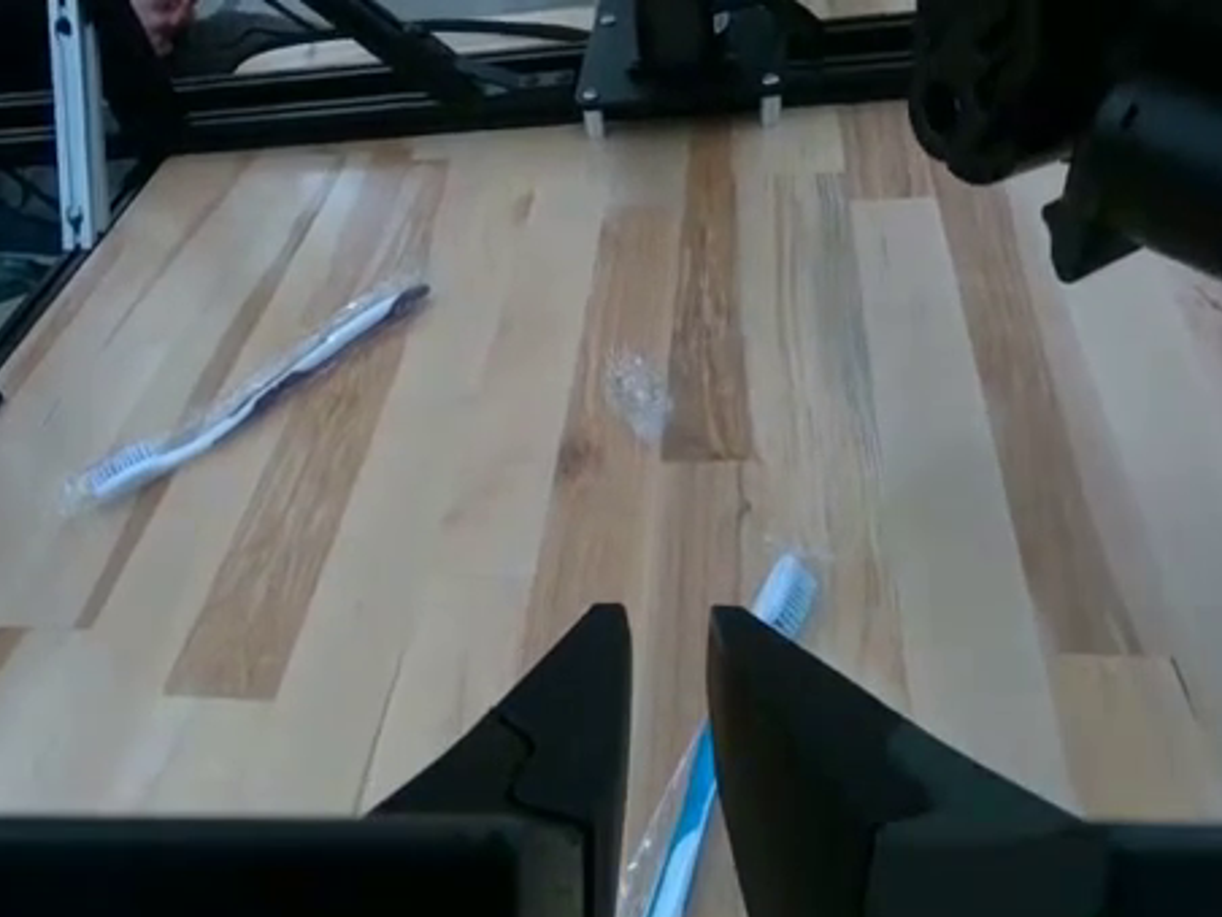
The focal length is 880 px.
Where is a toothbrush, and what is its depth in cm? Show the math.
Pixel: (141, 461)
Edge pixels: (85, 498), (429, 287)
Size in pixels = sqrt((429 - 85)^2 + (498 - 287)^2) = 404 px
Real size: about 19.1 cm
Depth = focal length * real size / size in pixels = 880 * 19.1 / 404 = 41.6 cm
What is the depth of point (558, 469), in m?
0.37
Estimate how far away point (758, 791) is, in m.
0.08
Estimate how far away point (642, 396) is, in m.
0.39
